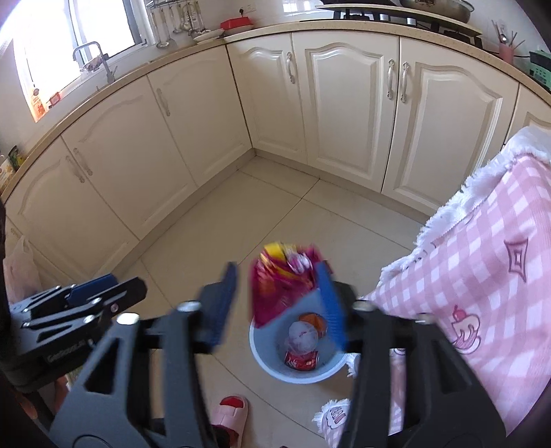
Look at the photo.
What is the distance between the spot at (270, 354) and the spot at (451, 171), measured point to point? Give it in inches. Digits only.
32.3

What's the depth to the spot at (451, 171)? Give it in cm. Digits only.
54.8

